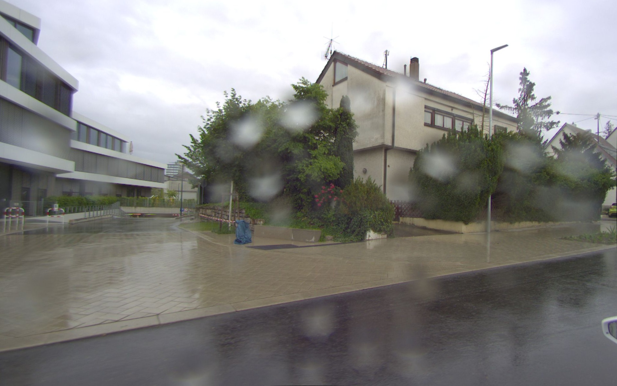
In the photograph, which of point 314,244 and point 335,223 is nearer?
point 314,244

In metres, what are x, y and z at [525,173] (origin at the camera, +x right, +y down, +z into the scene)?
(9.76, -0.96, 14.41)

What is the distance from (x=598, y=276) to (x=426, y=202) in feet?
42.7

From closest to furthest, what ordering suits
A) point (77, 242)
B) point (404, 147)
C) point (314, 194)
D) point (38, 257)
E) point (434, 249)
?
point (38, 257)
point (77, 242)
point (314, 194)
point (434, 249)
point (404, 147)

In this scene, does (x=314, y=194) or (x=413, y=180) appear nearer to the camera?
(x=314, y=194)

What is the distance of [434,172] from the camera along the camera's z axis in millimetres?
14033

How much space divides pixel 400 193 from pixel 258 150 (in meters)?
7.90

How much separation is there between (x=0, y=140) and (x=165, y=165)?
165 feet

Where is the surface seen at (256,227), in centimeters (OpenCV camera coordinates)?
(-208, 119, 1216)

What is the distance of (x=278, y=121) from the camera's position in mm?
12171

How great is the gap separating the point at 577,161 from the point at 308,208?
17.7m

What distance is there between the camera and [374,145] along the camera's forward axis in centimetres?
1624

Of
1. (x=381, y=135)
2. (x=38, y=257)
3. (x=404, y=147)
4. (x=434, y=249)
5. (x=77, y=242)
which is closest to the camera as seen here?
(x=38, y=257)

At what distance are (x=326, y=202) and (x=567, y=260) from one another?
1458 cm

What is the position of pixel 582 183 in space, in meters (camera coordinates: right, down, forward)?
(15.45, -0.64, 17.97)

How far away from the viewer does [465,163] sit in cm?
1331

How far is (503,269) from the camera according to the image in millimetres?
14577

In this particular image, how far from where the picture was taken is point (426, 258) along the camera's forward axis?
14173mm

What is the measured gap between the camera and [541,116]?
25.3 metres

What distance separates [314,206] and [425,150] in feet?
19.1

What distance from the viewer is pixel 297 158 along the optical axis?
39.5 feet

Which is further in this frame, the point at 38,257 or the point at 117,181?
the point at 117,181

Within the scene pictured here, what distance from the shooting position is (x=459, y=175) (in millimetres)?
13354
